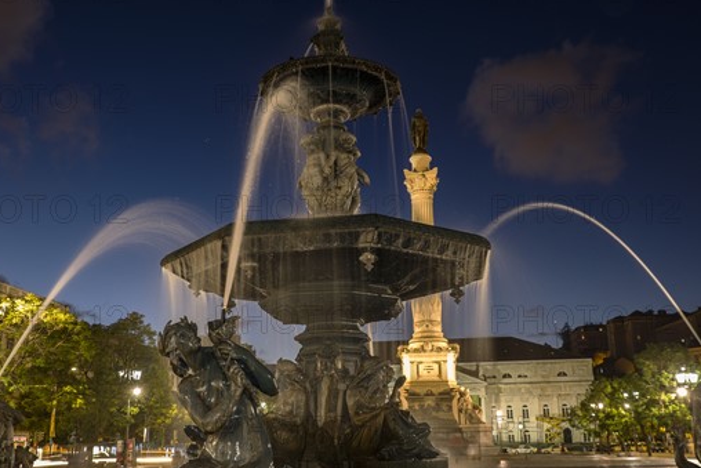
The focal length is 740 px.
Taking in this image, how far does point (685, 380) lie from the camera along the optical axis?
103 ft

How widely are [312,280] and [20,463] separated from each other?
174 inches

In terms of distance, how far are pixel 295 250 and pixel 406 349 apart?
2708cm

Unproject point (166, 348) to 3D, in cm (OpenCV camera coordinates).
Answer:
(-147, 91, 588)

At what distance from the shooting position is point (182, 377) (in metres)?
5.84

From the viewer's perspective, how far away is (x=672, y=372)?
48.3m

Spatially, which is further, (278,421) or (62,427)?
(62,427)

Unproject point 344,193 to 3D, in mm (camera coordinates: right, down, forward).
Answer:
(-94, -605, 11224)

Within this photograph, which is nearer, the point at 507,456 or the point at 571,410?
the point at 507,456

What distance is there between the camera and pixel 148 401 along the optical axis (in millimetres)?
44196

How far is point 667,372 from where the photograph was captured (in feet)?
161

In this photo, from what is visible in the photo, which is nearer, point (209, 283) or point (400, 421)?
point (400, 421)

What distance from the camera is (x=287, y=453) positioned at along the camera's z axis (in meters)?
8.97

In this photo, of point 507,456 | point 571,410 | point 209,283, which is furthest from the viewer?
point 571,410

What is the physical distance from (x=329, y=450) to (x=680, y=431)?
4.95 m

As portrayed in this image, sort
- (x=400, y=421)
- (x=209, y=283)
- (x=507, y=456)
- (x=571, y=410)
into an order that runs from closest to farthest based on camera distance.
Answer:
(x=400, y=421) < (x=209, y=283) < (x=507, y=456) < (x=571, y=410)

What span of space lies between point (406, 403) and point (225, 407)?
1120 inches

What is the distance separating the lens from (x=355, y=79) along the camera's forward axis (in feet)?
37.0

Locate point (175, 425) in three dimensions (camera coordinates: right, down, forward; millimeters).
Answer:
(-14740, 16193, 62271)

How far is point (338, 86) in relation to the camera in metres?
11.3

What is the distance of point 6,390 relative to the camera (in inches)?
1067

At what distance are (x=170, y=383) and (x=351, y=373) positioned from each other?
39095 mm

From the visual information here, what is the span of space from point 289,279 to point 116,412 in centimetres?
3162
